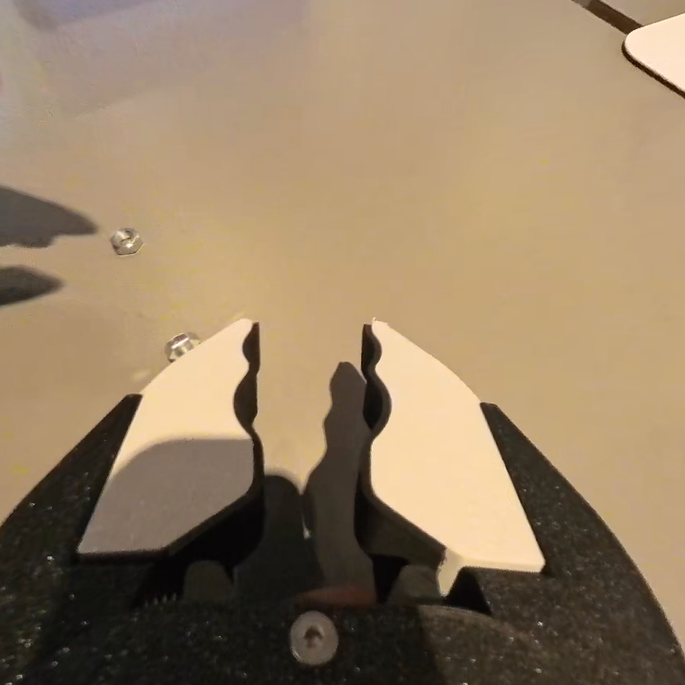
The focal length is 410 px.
Q1. Could you tell me how far apart the point at column 290, row 37 and the point at column 86, row 263 really are?
A1. 23.8 cm

Q2. the point at column 600, row 443 or the point at column 297, row 158 nearer to camera
A2. The point at column 600, row 443

Q3. the depth at the point at column 573, row 478?
A3. 16.8 cm

Q4. Estimate the real-world distance between the point at column 573, row 478 and the point at column 297, row 158.
A4. 21.9 cm

Q5. what depth is the point at column 166, row 267 at
A5. 20.6 cm

